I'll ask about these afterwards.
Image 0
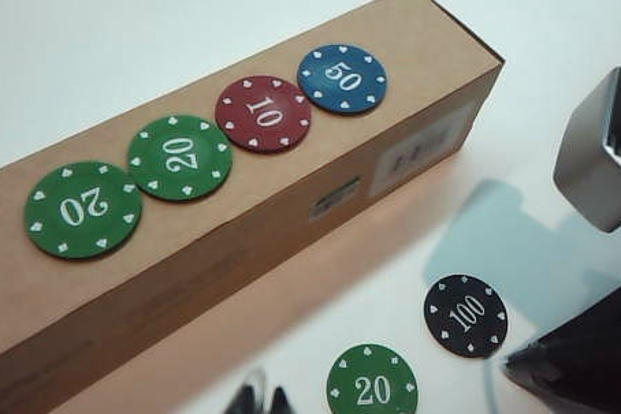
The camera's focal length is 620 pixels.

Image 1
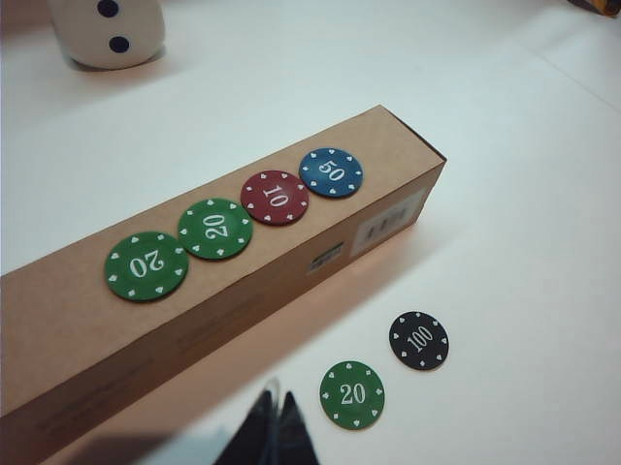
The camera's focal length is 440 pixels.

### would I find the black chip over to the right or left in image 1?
right

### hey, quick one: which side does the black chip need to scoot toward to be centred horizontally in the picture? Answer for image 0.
left

